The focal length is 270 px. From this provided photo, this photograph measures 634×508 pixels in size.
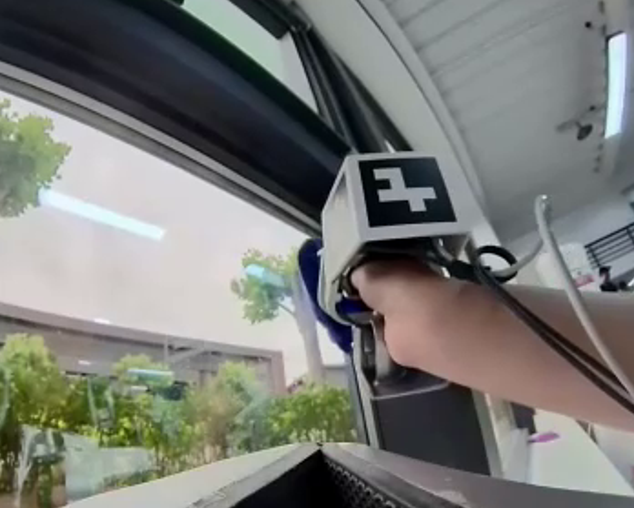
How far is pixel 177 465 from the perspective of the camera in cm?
15.8

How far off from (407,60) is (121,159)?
214.4cm

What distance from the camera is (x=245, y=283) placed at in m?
0.290

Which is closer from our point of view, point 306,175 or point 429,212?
point 429,212

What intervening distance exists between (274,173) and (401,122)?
6.824 ft

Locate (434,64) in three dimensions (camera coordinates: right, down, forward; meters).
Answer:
(0.907, -1.522, 1.935)

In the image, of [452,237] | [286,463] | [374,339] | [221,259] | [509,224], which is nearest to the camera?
[286,463]

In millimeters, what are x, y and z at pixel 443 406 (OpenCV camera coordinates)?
(134, 155, 243)

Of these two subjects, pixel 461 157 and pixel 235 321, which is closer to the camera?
pixel 235 321

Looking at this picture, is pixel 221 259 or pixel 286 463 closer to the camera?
pixel 286 463

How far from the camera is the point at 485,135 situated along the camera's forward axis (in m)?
2.499

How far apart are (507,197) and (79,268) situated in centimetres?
412.6

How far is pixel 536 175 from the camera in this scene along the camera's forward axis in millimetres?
2930

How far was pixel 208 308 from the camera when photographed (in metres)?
0.245

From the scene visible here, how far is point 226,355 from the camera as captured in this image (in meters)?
0.236

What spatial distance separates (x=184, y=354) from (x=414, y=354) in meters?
0.183

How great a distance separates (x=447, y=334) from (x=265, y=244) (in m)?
0.248

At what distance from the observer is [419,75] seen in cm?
186.2

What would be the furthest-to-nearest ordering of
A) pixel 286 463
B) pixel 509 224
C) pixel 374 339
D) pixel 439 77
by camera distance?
pixel 509 224, pixel 439 77, pixel 374 339, pixel 286 463

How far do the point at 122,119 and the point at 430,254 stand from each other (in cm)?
29.2

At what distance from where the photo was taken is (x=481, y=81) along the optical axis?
2034 millimetres

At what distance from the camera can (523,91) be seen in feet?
6.769

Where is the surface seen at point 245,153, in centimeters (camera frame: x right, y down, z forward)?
(-8.1, -11.6, 31.0)
